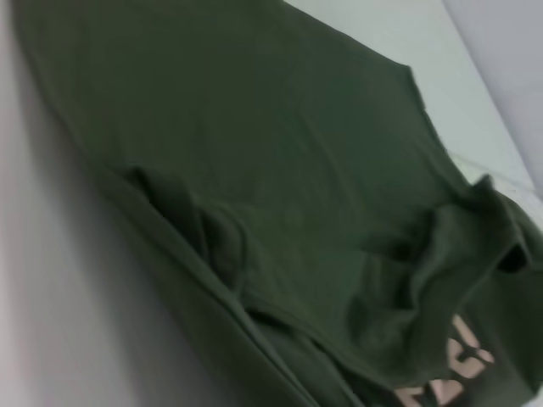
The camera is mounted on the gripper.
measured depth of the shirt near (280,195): 35cm
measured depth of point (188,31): 36cm
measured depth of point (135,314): 24cm
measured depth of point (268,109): 39cm
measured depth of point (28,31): 27cm
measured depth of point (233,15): 42cm
